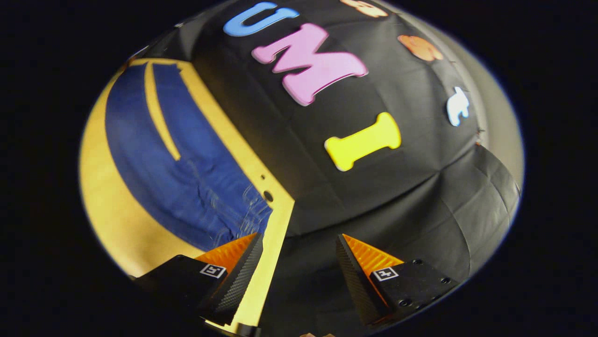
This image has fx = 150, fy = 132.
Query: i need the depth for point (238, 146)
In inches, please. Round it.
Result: 22 inches.
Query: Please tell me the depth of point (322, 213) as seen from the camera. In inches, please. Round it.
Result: 29 inches.
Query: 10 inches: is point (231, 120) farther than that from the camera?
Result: Yes.
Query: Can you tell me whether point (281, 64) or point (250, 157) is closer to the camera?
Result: Point (281, 64).
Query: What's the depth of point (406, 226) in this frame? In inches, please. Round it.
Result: 21 inches.
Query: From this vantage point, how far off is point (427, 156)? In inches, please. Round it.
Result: 19 inches.
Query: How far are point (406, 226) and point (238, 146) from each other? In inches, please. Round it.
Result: 33 inches.
